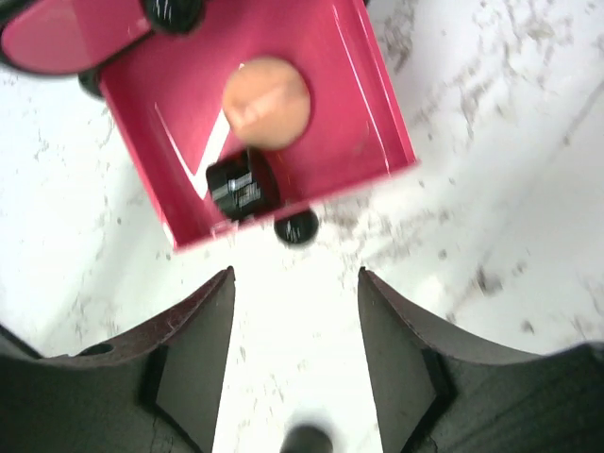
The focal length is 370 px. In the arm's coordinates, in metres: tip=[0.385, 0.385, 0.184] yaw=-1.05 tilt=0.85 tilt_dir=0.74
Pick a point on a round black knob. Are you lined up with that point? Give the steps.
Round black knob: at (171, 16)
Where the gripper would land if lowered straight down: (345, 243)
Offset right in the picture ≈ -0.059 m
Offset up in the picture ≈ 0.116 m
Picture right, in the arm's axes = (cos(yaw), sin(yaw)) = (cos(-1.05), sin(-1.05)) = (0.498, -0.867)
Picture up, in the arm's axes = (-sin(yaw), cos(yaw)) = (0.867, 0.498)
Move = offset right × picture right + offset up × picture up = -0.059 × (0.498, -0.867) + 0.116 × (0.867, 0.498) = (0.071, 0.109) m
New position = tip + move = (0.385, 0.385) + (0.071, 0.109) = (0.456, 0.494) m
Distance to move = √(0.071² + 0.109²) = 0.130 m
Lined up (within 0.02 m)? 0.130 ≥ 0.02, so no
